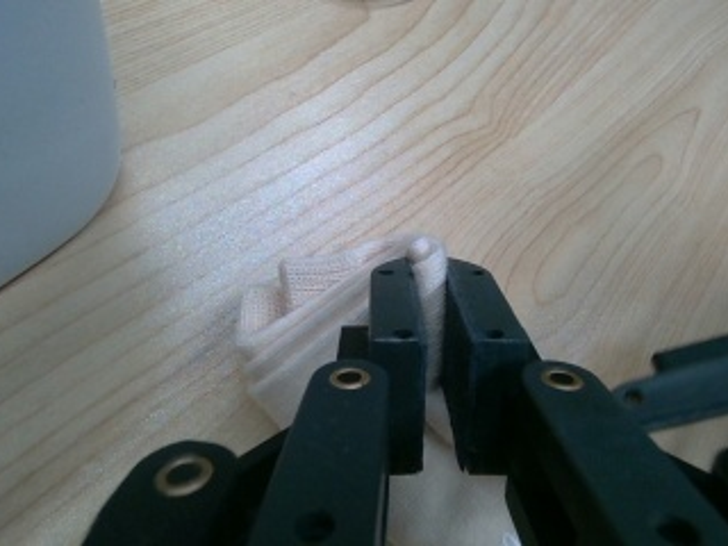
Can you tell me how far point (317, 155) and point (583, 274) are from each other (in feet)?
0.316

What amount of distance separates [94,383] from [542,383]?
0.315 feet

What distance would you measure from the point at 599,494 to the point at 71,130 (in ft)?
0.338

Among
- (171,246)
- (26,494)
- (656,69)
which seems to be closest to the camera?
(26,494)

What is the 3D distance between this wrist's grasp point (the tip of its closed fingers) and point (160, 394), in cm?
6.3

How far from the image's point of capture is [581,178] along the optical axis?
0.185 m

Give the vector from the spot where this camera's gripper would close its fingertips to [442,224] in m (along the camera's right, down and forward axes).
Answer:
(0.012, -0.023, 0.044)

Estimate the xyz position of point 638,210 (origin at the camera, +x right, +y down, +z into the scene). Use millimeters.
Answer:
(105, -24, 186)

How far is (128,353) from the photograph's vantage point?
0.380 ft

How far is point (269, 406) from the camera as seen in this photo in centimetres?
10.2

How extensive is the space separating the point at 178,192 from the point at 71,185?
0.033 meters

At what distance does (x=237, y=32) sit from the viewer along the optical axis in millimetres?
168

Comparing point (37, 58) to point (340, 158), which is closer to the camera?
point (37, 58)

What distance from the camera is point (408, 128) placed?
0.560 ft

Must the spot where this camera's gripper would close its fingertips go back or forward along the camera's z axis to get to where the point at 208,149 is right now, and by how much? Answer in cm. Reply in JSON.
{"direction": "forward", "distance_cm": 3.2}

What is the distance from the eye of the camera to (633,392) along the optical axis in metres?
0.089

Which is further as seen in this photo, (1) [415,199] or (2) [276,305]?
(1) [415,199]

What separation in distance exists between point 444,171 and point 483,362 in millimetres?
104

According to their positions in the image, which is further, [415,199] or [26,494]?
[415,199]

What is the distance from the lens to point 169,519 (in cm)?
5.0

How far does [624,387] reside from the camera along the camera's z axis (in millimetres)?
89

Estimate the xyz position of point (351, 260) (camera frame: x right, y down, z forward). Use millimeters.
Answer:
(-3, -3, 113)

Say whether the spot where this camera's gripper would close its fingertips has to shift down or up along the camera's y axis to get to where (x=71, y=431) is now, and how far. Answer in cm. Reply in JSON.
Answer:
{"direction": "down", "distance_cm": 2.6}

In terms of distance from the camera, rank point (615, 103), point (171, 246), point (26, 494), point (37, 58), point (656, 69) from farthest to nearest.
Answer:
point (656, 69)
point (615, 103)
point (171, 246)
point (26, 494)
point (37, 58)

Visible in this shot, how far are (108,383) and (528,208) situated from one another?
0.137 metres

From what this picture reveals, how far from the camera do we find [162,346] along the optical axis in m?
0.118

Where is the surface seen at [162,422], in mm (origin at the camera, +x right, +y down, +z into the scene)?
(-45, 33, 112)
